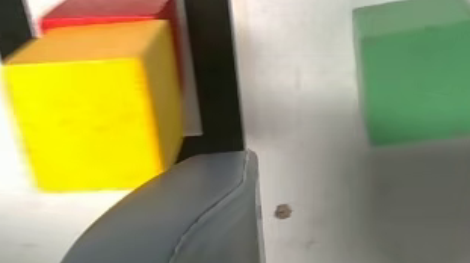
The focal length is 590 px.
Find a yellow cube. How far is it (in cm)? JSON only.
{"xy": [94, 102], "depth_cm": 16.3}
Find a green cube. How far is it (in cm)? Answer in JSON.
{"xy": [423, 70], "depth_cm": 19.5}
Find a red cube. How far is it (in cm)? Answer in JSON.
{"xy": [114, 5], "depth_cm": 20.5}
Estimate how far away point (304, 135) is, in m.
0.25
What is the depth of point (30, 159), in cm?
17.3
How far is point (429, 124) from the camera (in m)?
0.21
